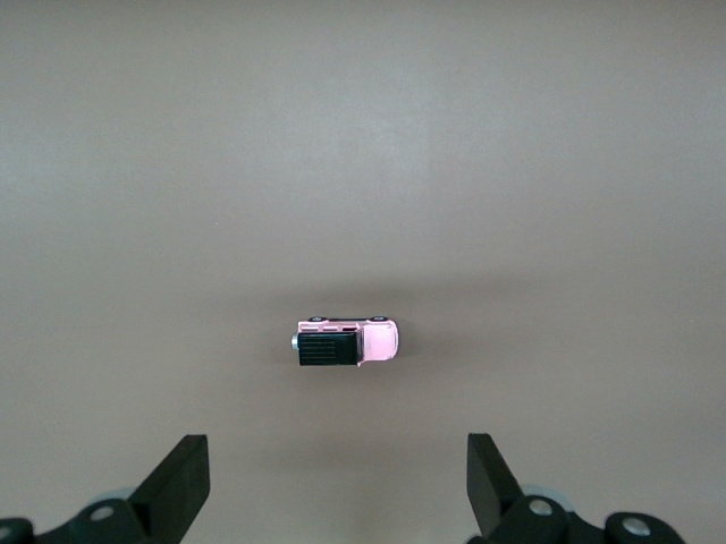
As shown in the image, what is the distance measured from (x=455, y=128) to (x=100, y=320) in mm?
527

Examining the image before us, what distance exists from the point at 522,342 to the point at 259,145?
1.376 feet

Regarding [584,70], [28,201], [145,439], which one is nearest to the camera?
[584,70]

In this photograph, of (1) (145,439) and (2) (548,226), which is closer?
(2) (548,226)

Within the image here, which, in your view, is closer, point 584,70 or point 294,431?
point 584,70

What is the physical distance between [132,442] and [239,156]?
0.427 meters

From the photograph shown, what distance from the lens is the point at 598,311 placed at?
0.561 meters

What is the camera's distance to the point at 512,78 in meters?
0.520

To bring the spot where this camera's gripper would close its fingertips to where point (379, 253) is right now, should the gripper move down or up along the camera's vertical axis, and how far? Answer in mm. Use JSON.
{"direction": "up", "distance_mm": 92}

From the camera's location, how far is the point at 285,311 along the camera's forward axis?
1.894 feet

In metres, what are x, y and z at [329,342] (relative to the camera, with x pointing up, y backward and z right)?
(-0.079, -0.527, -0.044)

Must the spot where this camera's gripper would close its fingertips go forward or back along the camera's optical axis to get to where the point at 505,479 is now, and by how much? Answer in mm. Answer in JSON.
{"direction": "back", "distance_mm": 49}

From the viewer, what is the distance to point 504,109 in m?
0.526

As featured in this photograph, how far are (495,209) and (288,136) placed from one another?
0.888ft

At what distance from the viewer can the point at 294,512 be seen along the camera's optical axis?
24.60 inches

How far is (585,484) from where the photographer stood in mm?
601

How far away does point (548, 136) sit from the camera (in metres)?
0.529

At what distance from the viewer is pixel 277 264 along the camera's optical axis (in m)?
0.568

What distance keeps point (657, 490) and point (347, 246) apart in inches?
21.22

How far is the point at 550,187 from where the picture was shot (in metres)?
0.539

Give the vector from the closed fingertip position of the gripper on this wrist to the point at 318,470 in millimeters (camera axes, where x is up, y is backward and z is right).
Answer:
(-209, -448, -57)

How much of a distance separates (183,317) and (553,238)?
490 mm

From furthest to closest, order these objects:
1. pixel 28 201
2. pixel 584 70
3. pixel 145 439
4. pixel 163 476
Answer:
pixel 145 439 → pixel 28 201 → pixel 584 70 → pixel 163 476

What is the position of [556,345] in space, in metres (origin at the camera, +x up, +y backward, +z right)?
(-0.089, -0.570, 0.247)

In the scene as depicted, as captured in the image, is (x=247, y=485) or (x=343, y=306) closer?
(x=343, y=306)

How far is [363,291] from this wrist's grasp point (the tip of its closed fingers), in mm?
407

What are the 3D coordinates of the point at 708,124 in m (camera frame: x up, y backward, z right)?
(0.182, -0.519, 0.407)
